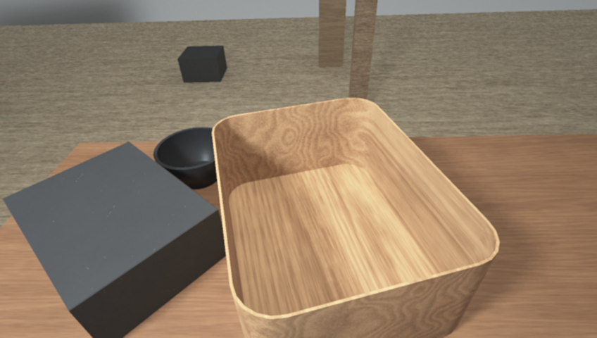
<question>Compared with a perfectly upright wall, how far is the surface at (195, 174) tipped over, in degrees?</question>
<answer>8 deg.</answer>
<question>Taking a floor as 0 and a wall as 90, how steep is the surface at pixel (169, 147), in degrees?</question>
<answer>80 deg.</answer>
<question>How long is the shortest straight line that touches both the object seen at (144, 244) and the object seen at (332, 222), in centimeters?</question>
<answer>0.6 centimetres.</answer>
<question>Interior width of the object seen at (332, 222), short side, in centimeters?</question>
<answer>21.1 centimetres.</answer>
